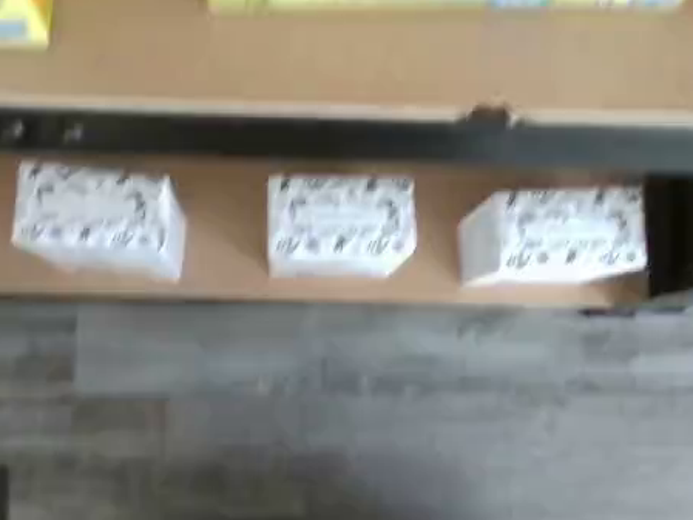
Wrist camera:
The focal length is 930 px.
Tell me how far it is between the top shelf located at [309, 60] and pixel [378, 395]. Give it in centimetres. 73.4 centimeters
What's the z-distance of the top shelf located at [309, 60] from the camera (centimetres)? 30.2 centimeters
Which of the two, pixel [314, 79] or pixel [446, 219], is further from the camera? pixel [446, 219]
pixel [185, 292] further from lens than pixel [545, 269] yes
If I'm looking through this camera, how far away is pixel [378, 395] (centimetres)? 100.4 centimeters
Distance of pixel [511, 335] from the lens (centimetres)? 102.2 centimeters
Please tell me the depth of pixel [361, 276] as seen from the camera. Give it in centimetres. 92.9 centimeters
